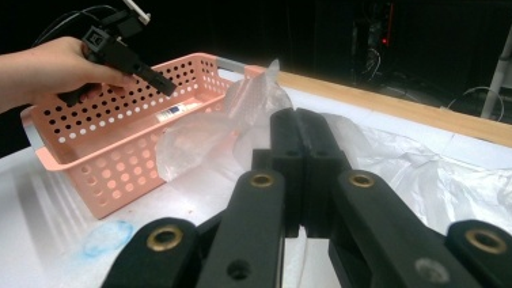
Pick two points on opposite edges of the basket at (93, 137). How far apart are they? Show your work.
True size ≈ 29.6 cm
Opposite edges: (49, 170), (257, 66)
Size in pixels = sqrt((257 - 49)^2 + (170 - 66)^2) = 233 px
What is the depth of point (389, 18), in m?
1.899
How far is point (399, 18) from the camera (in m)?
1.844
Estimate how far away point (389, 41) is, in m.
1.946
